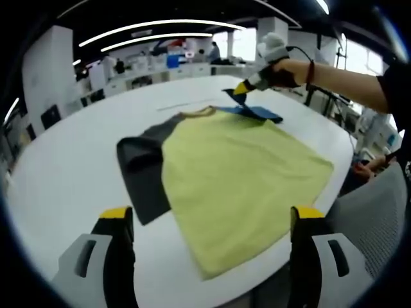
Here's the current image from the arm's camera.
[request] Between the spot at column 206, row 151 and the spot at column 202, row 131, how much farther out is the latter? A rough figure will do.
[reply] Roughly 61 millimeters.
[request] From where this photo was taken, how far away is the spot at column 236, row 84? A rough figure will do.
[reply] The camera is 840 millimeters from the spot at column 236, row 84.
[request] What depth does the camera see the spot at column 134, row 217 at? A rough figure will do.
[reply] 176 millimeters from the camera.
[request] distance from camera to the spot at column 180, row 100? A rough figure will do.
[reply] That's 569 millimeters.
[request] Straight-line distance, the spot at column 206, row 151 to the spot at column 235, row 249? A rough figure will do.
[reply] roughly 206 millimeters
[request] checking depth order, the spot at column 235, row 249 or the spot at column 205, row 142 nearer the camera?
[reply] the spot at column 235, row 249
[request] Estimate how far the spot at column 134, row 217 lies from the spot at column 202, row 131 in the physical scene. A rough figure will do.
[reply] About 262 millimeters apart.
